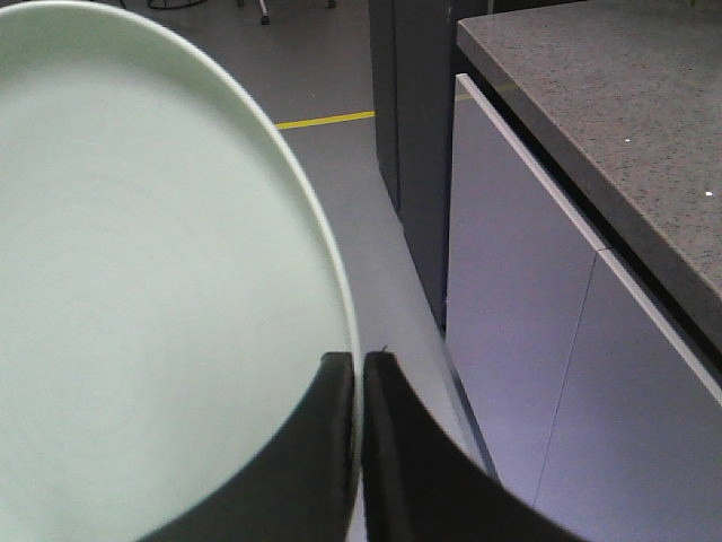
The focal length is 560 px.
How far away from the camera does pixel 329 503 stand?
2.57 inches

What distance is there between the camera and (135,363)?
147mm

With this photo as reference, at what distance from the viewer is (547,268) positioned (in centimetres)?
64.8

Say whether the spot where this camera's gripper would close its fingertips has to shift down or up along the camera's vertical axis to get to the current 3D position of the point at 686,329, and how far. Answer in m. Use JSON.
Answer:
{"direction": "down", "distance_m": 0.031}

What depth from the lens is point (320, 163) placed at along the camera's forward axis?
7.140 ft

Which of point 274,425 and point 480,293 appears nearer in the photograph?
point 274,425

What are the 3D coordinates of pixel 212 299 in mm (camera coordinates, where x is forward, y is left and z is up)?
(142, 37, -12)

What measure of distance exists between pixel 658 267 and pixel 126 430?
42.7 cm

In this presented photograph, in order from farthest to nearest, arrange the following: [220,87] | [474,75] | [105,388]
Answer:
[474,75] > [105,388] > [220,87]

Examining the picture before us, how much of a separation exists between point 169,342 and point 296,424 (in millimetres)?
71

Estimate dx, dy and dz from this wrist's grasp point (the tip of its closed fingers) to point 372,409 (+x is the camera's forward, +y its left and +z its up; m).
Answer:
(-0.027, -0.002, 0.004)

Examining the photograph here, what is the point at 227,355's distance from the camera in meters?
0.135

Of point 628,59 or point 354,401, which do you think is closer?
point 354,401

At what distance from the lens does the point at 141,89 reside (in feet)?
0.468

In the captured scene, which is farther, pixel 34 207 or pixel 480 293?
pixel 480 293

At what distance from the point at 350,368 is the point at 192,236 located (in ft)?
0.202

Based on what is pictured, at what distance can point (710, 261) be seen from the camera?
0.410 metres

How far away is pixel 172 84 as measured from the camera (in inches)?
5.46

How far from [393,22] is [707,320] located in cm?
119.6

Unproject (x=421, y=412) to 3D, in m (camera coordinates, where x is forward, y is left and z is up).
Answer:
(0.091, -0.010, -0.026)

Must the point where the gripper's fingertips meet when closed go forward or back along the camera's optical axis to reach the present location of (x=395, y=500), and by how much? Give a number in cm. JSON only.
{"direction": "back", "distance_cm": 5.4}

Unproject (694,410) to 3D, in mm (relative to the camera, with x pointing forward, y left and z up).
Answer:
(420, -250, -119)

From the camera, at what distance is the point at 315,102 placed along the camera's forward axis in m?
2.613

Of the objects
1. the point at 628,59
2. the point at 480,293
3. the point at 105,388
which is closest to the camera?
the point at 105,388

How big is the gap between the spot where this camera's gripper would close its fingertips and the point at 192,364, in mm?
47

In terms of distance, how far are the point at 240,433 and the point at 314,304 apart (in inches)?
1.35
